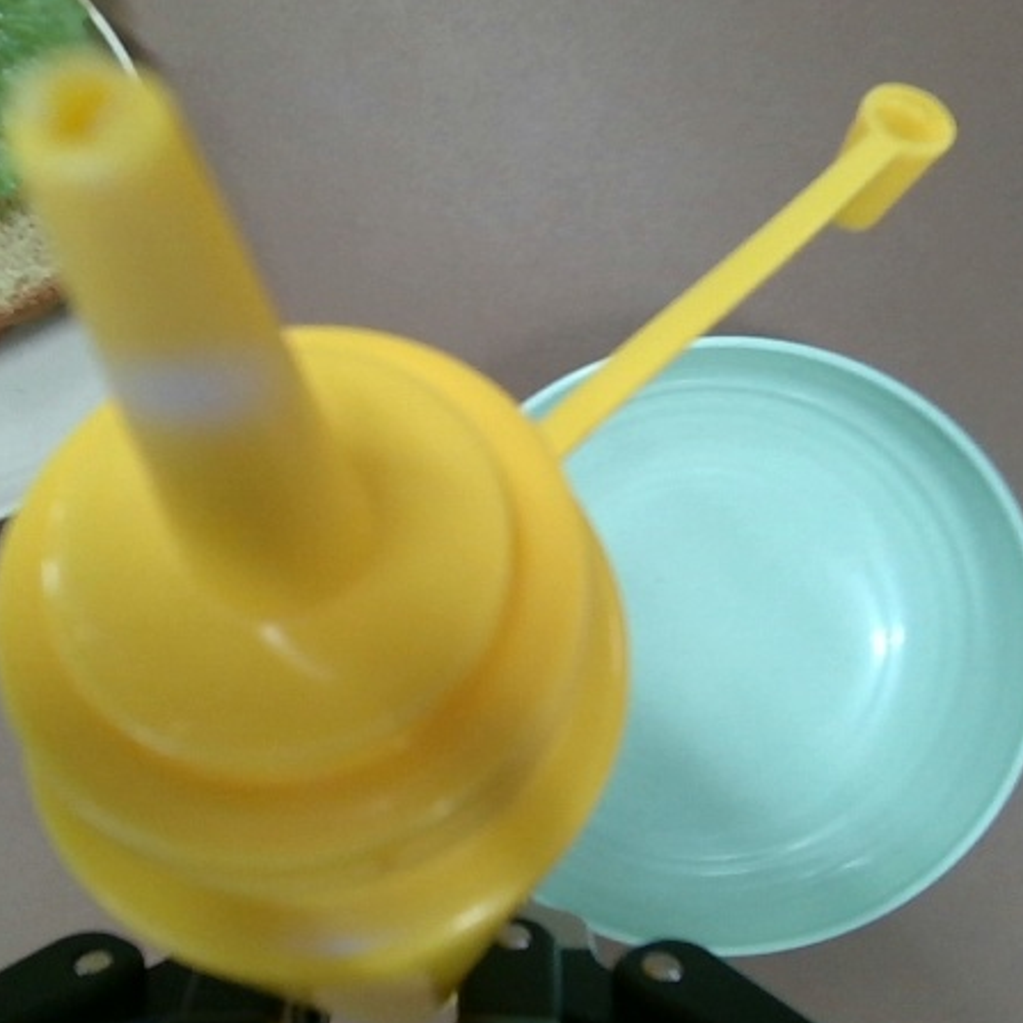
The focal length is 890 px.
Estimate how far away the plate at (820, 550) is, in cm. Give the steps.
Real span: about 19.0 cm
Edge pixels: (783, 947), (821, 351)
Span in pixels = sqrt((821 - 783)^2 + (947 - 351)^2) = 597 px
Distance from the camera = focal length * real span / span in pixels = 890 * 19.0 / 597 = 28.3 cm
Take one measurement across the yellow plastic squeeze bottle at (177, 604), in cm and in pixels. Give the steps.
Real span: about 5.4 cm
Edge pixels: (28, 770), (413, 343)
Span in pixels = sqrt((413 - 28)^2 + (770 - 343)^2) = 575 px
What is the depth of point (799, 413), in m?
0.277
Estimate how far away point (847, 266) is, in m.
0.278
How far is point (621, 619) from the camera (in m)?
0.104
